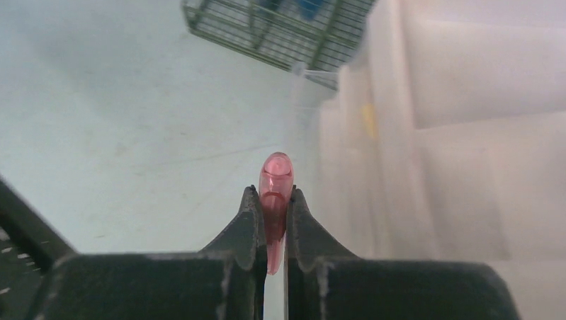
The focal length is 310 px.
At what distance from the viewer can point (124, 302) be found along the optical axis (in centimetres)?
3.1

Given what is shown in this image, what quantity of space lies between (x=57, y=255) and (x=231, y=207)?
0.186 metres

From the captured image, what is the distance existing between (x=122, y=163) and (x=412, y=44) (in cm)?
31.8

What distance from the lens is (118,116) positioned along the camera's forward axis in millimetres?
362

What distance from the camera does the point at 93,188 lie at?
1.099 feet

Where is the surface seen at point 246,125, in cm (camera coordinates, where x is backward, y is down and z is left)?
(-38.0, -4.3, 4.6)

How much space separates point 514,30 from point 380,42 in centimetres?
9.8

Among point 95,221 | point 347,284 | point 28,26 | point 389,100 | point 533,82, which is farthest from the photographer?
point 28,26

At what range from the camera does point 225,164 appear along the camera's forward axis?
0.362m

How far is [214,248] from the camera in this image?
0.260 ft

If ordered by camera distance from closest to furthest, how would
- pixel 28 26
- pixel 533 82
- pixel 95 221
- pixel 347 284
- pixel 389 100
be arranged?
1. pixel 347 284
2. pixel 389 100
3. pixel 533 82
4. pixel 95 221
5. pixel 28 26

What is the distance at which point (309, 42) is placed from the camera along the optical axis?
1.401 feet

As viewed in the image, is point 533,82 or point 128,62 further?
point 128,62

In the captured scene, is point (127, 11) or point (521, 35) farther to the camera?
point (127, 11)

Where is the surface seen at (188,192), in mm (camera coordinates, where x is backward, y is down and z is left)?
(-347, 37, 108)

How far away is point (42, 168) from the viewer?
1.096ft

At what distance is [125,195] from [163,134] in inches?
3.17

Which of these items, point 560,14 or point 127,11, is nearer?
point 560,14

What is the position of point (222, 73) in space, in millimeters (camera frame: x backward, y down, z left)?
(-398, -113, 79)

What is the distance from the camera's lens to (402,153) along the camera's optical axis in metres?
0.157

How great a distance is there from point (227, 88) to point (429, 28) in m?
0.259

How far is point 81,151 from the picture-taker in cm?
34.5

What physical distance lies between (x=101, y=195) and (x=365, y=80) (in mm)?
299
